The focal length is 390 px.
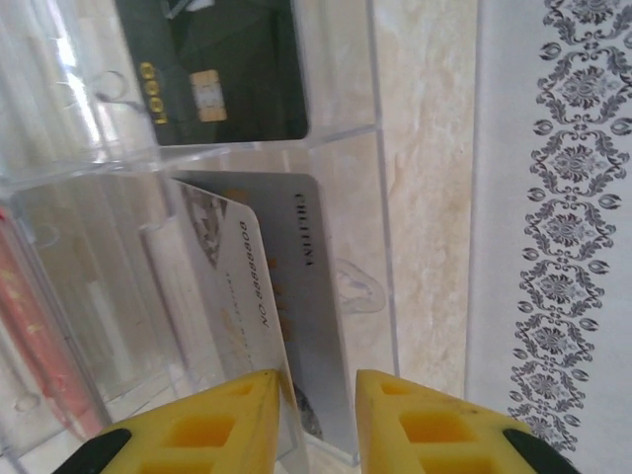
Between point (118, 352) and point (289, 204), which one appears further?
point (118, 352)

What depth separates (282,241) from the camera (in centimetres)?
9.6

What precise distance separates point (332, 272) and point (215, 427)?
1.60 inches

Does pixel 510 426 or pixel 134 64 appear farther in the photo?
pixel 134 64

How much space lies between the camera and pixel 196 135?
0.095m

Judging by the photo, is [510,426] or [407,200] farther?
[407,200]

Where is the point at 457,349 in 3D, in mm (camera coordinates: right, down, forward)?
(146, 111, 399)

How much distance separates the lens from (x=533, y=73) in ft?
1.055

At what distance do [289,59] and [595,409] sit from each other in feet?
1.510

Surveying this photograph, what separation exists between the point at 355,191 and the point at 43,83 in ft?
0.532

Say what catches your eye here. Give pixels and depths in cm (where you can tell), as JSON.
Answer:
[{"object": "black card", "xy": [227, 69], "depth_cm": 8.0}, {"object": "white credit card", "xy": [232, 286], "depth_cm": 10.7}, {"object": "clear tray", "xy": [385, 197]}, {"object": "flat silver card", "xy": [314, 296], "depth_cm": 9.8}]

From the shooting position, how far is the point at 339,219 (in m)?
0.235

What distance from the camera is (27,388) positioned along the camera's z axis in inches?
5.40

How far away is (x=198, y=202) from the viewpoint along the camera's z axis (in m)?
0.103

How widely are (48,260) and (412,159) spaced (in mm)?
225

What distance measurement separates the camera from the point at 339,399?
0.358 feet

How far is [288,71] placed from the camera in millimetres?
73

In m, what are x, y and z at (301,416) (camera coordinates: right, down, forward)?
(-0.005, 0.057, 0.127)
